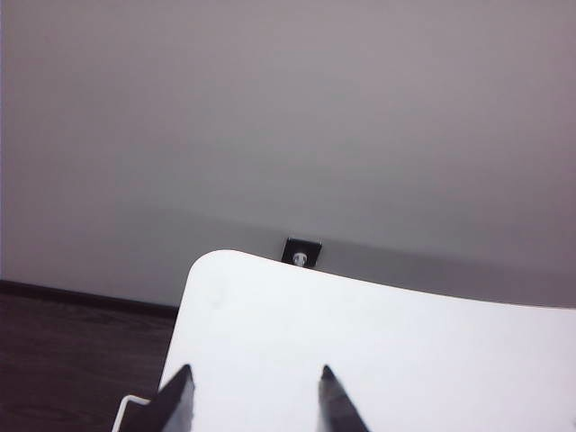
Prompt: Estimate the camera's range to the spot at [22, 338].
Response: 42.4 in.

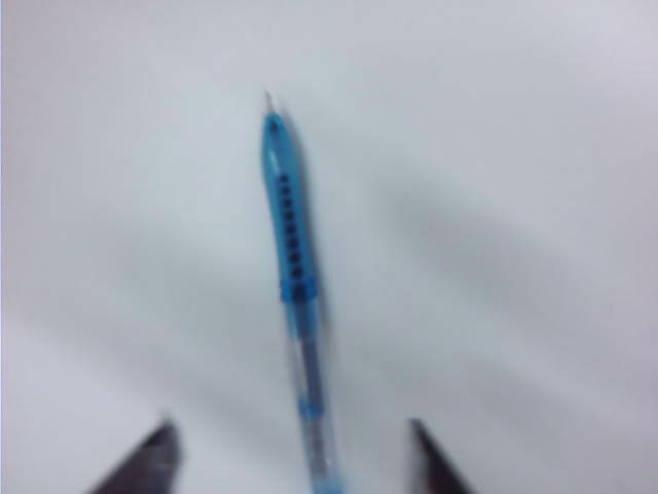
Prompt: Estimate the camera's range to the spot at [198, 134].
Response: 5.3 in.

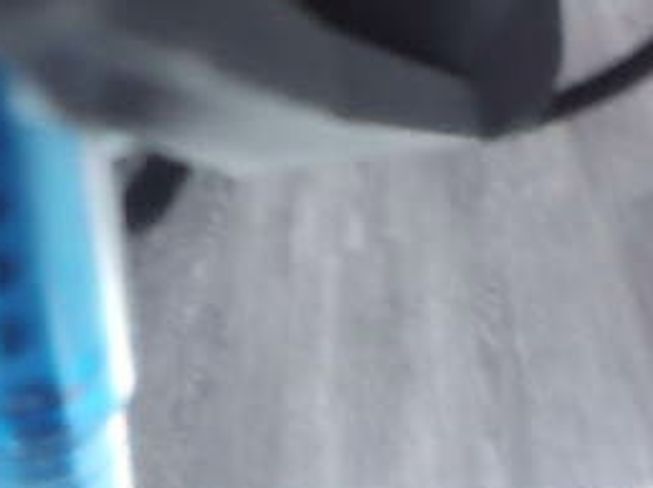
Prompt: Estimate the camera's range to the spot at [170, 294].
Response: 68.1 in.

